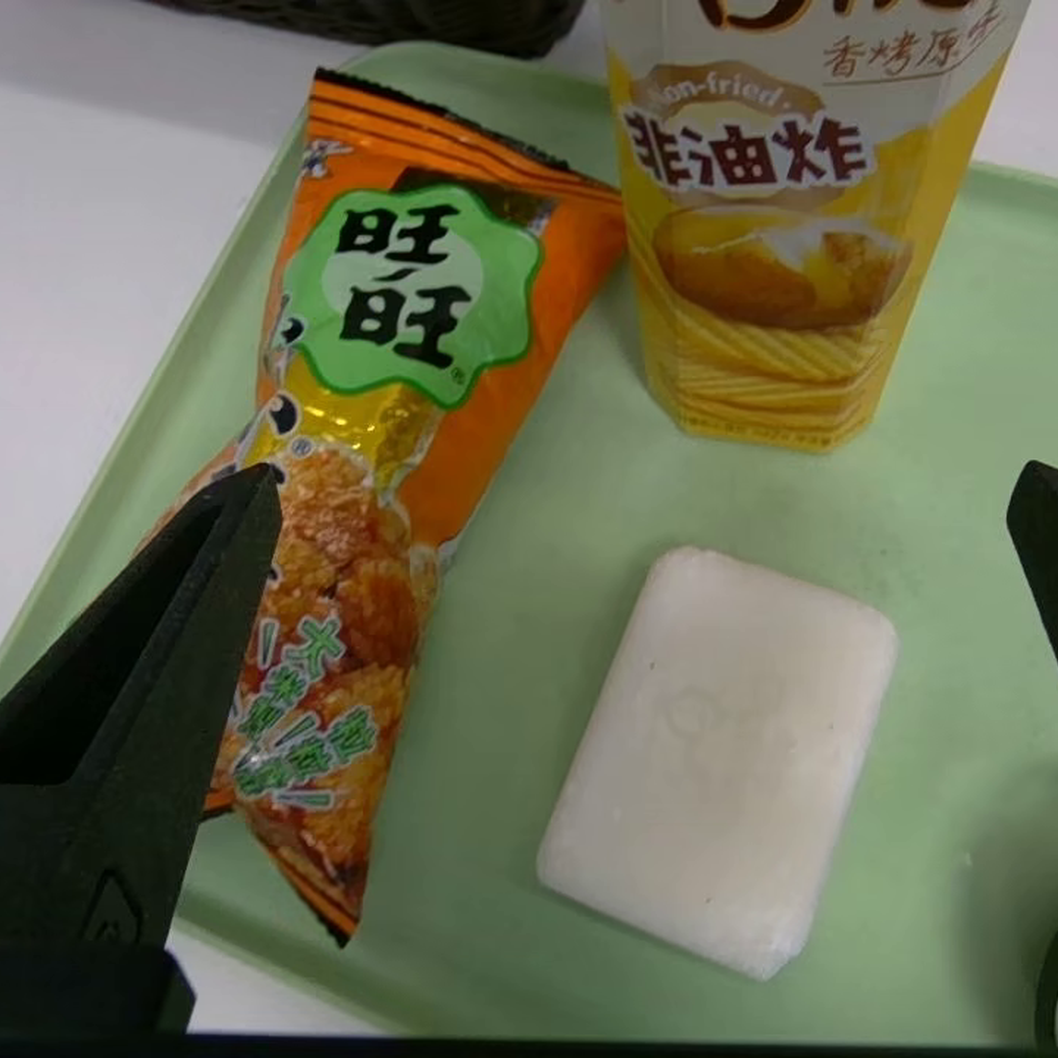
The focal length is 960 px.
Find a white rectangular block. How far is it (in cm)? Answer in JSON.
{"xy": [704, 798], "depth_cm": 20.8}
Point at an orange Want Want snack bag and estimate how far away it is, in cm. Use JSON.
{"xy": [450, 252], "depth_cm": 24.4}
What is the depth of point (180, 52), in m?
0.340
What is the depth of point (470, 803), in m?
0.240
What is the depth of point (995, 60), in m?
0.134
